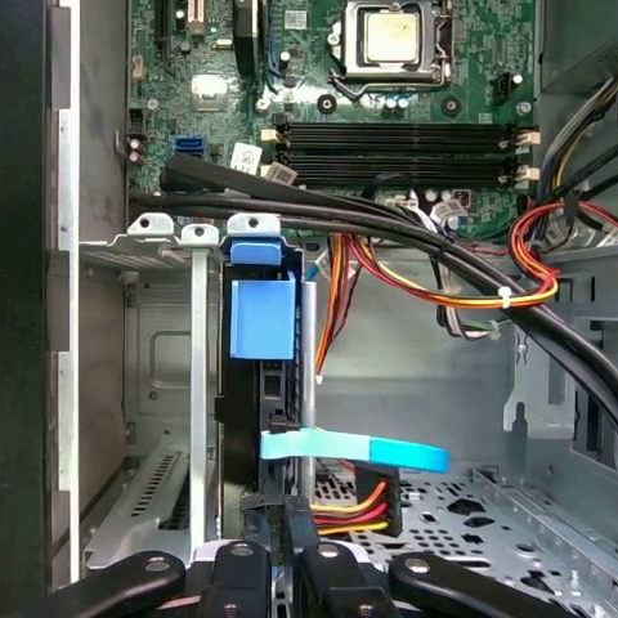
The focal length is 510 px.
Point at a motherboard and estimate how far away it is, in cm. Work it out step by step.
Pixel: (340, 90)
Edges: (129, 119), (533, 119)
Apparent size = 533 - 129 = 404 px
Real size ≈ 24.3 cm
Depth = focal length * real size / apparent size = 510 * 24.3 / 404 = 30.7 cm
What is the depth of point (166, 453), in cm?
31.0
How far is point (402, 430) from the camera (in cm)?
32.6
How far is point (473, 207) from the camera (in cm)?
30.5
